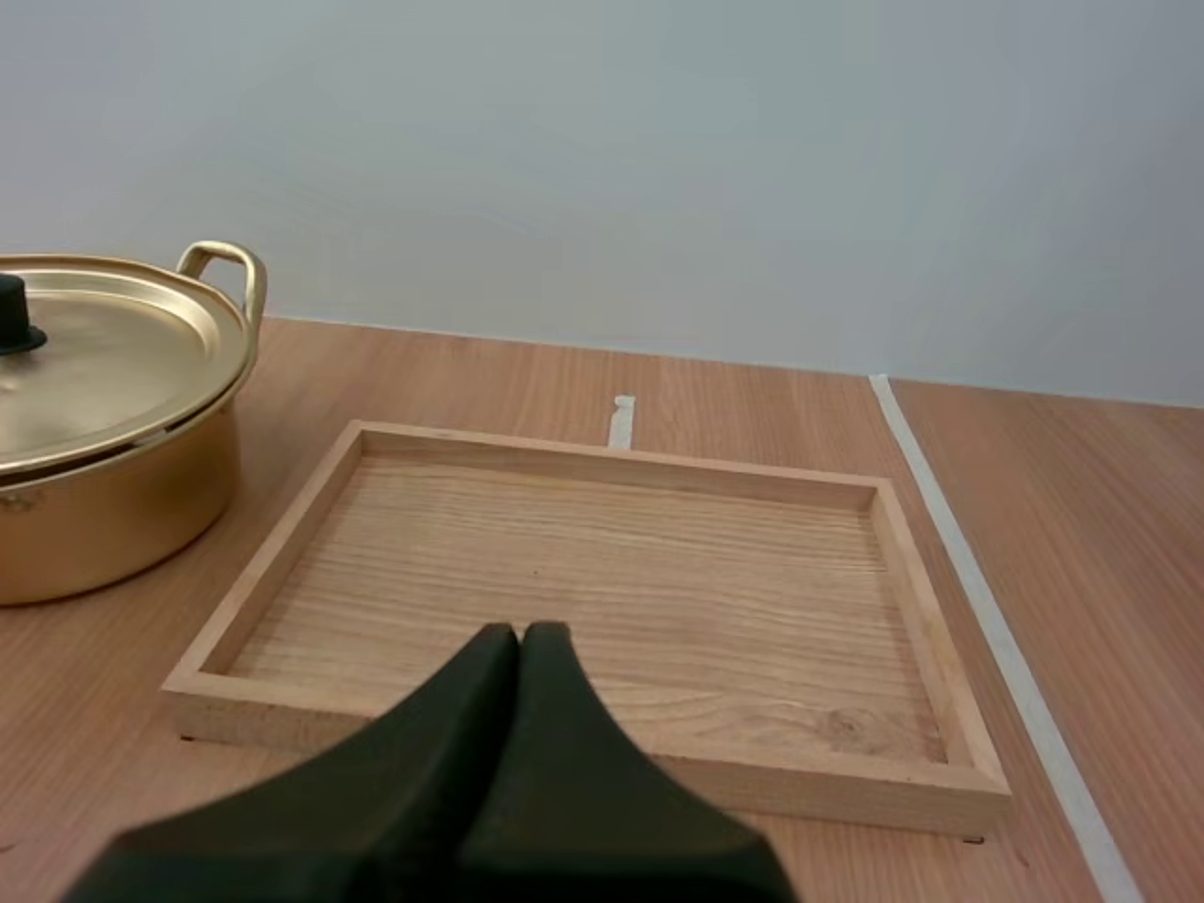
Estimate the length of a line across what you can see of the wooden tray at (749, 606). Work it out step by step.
True span ≈ 25.9 cm
Opposite edges: (239, 579), (958, 661)
Apparent span = √((958 - 239)² + (661 - 579)²) = 724 px
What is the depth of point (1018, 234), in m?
0.42
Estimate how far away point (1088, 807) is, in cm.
23.8
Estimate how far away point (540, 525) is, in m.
0.32
